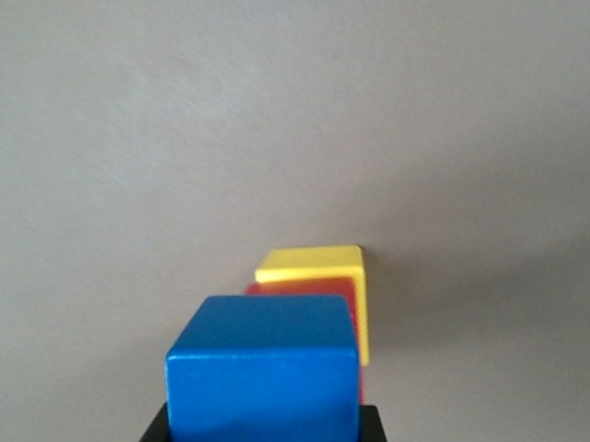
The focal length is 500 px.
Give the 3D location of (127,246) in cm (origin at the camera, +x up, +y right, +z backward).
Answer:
(-1.5, -9.5, -28.7)

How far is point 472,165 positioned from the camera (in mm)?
261

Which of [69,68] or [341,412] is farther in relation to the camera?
[69,68]

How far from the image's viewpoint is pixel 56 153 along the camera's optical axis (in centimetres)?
28.3

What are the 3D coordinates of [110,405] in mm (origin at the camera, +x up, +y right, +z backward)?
(-113, -113, -304)

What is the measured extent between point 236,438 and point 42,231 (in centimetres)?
21.4

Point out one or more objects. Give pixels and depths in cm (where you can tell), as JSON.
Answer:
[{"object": "red block", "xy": [330, 290]}, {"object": "blue block", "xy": [262, 405], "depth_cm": 12.9}]

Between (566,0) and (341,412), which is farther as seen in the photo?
(566,0)

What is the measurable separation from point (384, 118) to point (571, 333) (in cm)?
15.7

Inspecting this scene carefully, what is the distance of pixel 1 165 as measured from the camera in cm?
28.8

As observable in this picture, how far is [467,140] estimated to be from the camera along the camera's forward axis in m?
0.260

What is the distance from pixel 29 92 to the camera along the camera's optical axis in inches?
11.01

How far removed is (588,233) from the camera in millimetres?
260

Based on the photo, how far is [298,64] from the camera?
10.36 inches

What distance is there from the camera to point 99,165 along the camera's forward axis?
282 mm

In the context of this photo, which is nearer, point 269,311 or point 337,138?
point 269,311

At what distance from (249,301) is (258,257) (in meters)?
0.109

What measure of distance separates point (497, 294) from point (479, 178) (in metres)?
0.065
